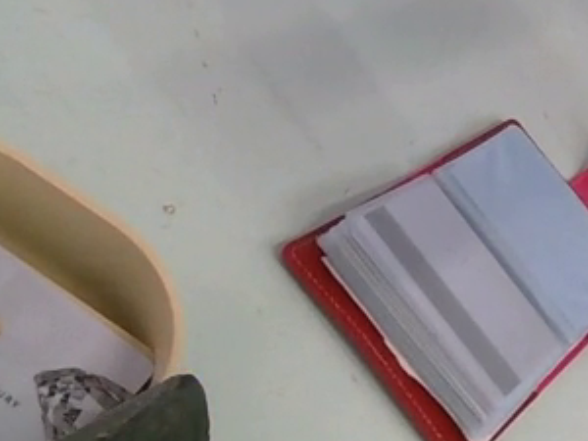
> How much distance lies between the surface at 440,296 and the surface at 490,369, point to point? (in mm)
Approx. 33mm
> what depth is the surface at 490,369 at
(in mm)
Approx. 301mm
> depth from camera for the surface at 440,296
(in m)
Approx. 0.310m
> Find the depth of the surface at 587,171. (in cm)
Approx. 40.4cm
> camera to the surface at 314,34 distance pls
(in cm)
Approx. 38.4cm
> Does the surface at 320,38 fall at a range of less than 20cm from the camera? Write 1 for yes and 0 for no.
0
